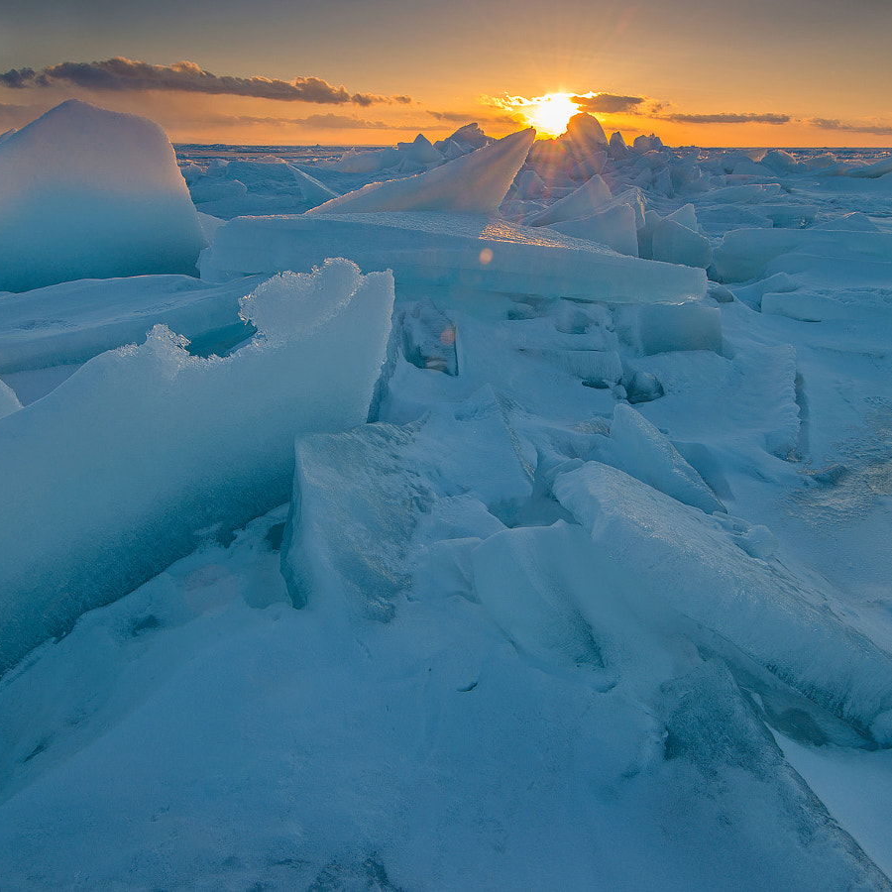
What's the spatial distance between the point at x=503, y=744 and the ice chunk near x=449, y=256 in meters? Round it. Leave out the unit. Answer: 1.9
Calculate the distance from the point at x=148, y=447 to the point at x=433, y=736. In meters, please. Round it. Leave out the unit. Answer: 0.8
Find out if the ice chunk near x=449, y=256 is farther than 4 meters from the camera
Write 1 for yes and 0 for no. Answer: 0
